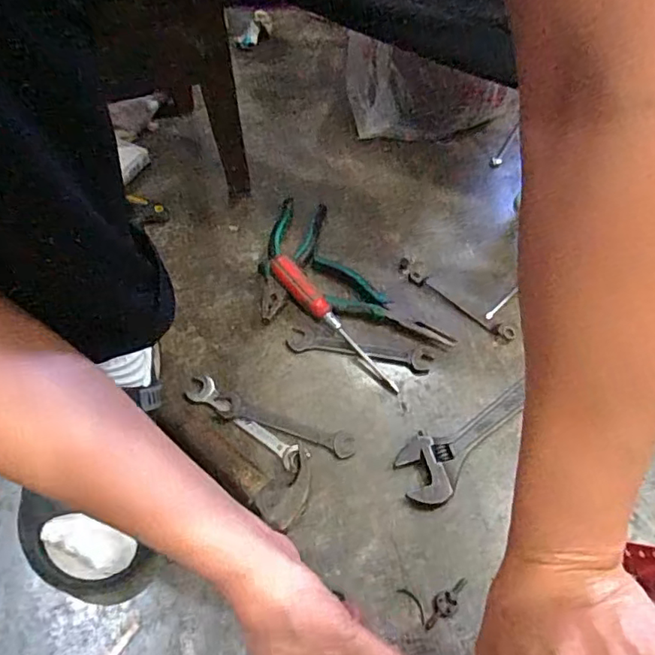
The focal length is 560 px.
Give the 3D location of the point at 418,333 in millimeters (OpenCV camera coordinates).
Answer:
(103, 7, 641)

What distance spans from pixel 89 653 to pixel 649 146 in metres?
0.519

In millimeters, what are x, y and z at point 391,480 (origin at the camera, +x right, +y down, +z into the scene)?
(63, 151, 556)

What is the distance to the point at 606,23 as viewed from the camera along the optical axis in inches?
7.04

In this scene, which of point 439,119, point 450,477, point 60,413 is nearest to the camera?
point 60,413

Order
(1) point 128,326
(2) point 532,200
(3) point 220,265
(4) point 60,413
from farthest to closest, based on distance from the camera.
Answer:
(3) point 220,265, (1) point 128,326, (4) point 60,413, (2) point 532,200

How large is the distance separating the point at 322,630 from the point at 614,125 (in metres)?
0.301

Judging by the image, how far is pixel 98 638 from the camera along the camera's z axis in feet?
1.519

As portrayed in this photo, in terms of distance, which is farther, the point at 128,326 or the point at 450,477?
the point at 450,477

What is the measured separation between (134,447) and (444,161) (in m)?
0.645

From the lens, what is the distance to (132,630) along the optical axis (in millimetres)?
467

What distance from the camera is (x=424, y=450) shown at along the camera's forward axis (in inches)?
21.84

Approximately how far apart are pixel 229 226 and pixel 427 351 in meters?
0.300

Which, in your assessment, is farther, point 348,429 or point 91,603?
point 348,429

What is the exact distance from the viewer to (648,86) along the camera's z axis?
0.181m

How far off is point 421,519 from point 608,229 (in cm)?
39.7

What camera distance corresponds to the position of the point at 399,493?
0.549 meters

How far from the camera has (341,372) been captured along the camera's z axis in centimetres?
61.4

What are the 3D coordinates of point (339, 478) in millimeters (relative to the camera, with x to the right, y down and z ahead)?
(12, 148, 549)

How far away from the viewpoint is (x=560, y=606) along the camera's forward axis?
0.947 feet

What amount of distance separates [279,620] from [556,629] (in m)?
0.151

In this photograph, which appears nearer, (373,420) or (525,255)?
(525,255)

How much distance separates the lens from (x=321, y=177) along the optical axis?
0.796m
